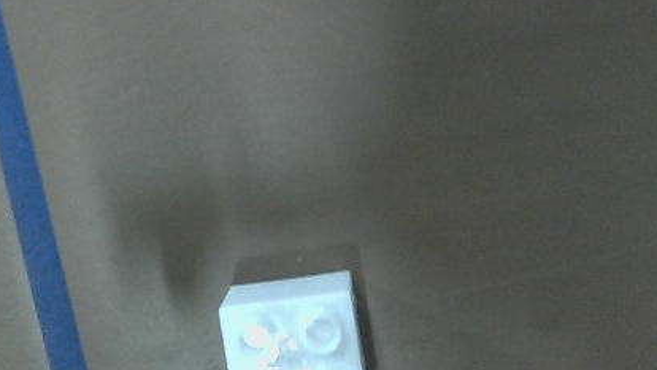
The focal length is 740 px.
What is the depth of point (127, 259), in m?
0.20
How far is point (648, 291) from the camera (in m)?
0.18
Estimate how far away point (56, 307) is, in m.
0.20
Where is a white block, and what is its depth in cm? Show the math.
Location: (292, 345)
Edges: (227, 364), (359, 346)
Size in pixels = √((359 − 227)² + (364 − 346)²) = 133 px
True size ≈ 3.2 cm
Distance from the camera = focal length × true size / size in pixels = 740 × 3.2 / 133 = 17.8 cm
